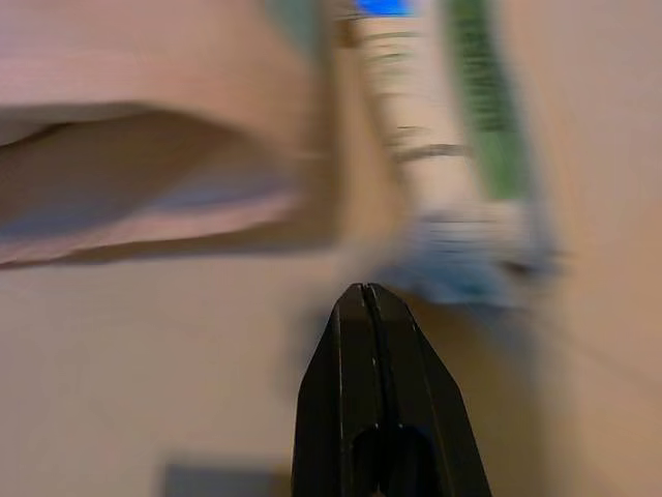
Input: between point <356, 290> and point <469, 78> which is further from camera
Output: point <469, 78>
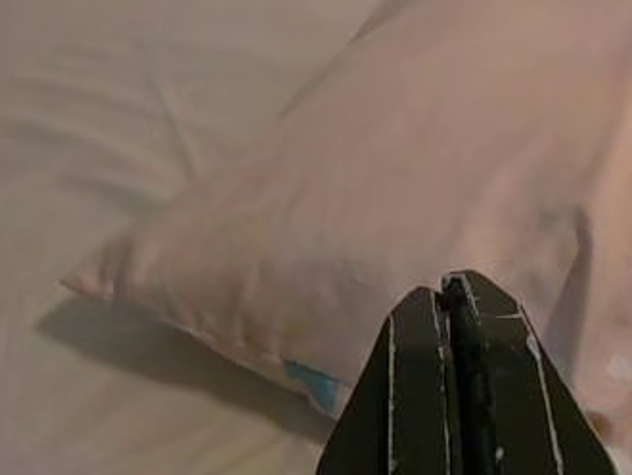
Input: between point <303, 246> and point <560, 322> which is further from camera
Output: point <303, 246>
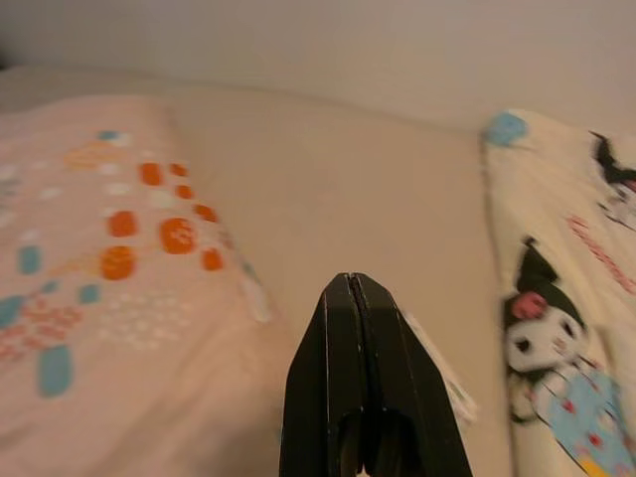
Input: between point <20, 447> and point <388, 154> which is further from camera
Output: point <388, 154>
